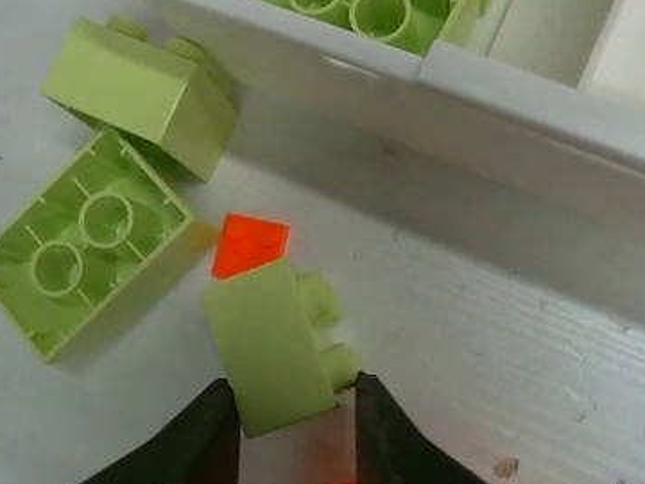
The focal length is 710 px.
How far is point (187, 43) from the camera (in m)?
0.153
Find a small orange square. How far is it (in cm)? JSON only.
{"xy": [253, 242], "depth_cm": 17.3}
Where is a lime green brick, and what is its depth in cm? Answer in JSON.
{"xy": [269, 312], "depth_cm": 13.9}
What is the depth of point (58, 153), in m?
0.187
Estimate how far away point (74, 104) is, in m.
0.152
